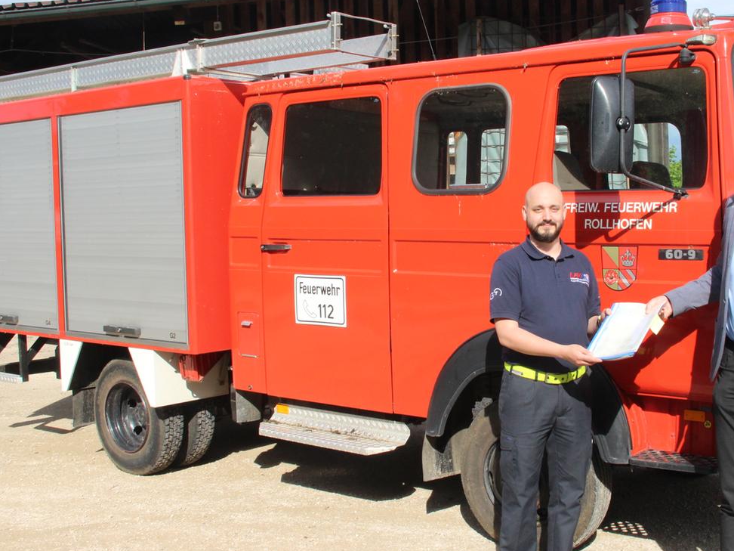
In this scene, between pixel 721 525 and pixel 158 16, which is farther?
pixel 158 16

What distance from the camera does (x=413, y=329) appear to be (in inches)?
198

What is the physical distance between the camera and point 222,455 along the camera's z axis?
7.31 m

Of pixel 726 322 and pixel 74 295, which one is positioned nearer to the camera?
pixel 726 322

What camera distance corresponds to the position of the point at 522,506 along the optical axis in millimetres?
4043

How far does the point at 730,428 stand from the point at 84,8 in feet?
31.9

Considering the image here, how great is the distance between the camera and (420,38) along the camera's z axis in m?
11.4

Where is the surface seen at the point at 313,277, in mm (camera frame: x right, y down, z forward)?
(-320, 9, 5516)

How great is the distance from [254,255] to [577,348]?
2.70 metres

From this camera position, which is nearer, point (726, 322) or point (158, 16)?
point (726, 322)

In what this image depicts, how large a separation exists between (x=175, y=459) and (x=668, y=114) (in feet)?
14.3

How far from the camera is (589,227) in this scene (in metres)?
4.36

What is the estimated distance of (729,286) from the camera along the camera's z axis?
3.64 m

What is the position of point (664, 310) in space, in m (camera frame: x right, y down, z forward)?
(1.30, 0.15, 3.86)

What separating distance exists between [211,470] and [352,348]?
7.02 ft

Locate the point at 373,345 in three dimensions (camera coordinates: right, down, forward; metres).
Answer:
(0.04, 0.40, 5.23)

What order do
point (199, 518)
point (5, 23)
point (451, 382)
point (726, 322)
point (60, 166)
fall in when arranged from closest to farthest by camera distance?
point (726, 322), point (451, 382), point (199, 518), point (60, 166), point (5, 23)

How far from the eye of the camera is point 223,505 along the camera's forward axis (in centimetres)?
600

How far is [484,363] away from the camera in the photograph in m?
4.63

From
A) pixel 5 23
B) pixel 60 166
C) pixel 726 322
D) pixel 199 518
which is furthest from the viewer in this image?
pixel 5 23

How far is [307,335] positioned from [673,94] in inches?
102

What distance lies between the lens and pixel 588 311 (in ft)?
13.4

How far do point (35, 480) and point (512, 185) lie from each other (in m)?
4.33
